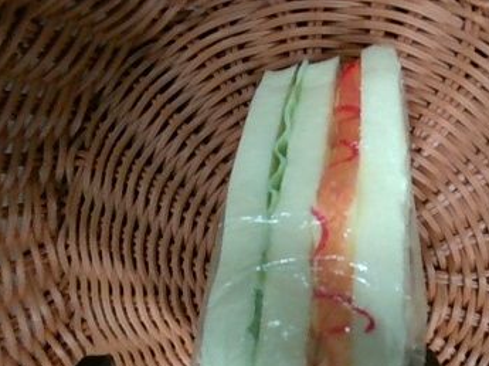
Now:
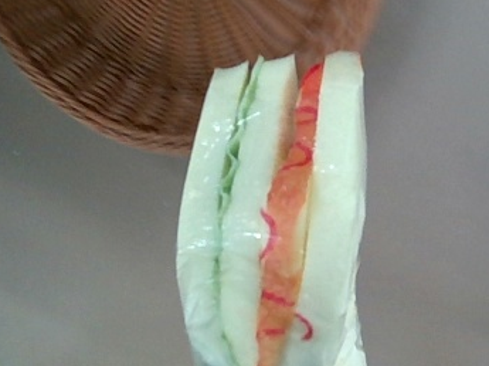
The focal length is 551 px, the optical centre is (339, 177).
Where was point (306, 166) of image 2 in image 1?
moved
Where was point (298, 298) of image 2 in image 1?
moved
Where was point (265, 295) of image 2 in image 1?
moved
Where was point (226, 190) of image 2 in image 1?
moved
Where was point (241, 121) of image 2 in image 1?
moved
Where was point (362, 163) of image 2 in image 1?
moved
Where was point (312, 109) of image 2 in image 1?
moved
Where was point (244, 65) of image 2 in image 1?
moved
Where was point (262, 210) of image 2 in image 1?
moved
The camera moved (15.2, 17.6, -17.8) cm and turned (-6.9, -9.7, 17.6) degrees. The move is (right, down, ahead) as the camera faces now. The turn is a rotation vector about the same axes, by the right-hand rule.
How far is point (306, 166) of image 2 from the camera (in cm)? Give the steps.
In image 1: it moved, so can't triangulate
Estimated depth ≈ 13.6 cm
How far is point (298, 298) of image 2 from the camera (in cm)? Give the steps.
In image 1: it moved, so can't triangulate
Estimated depth ≈ 12.3 cm
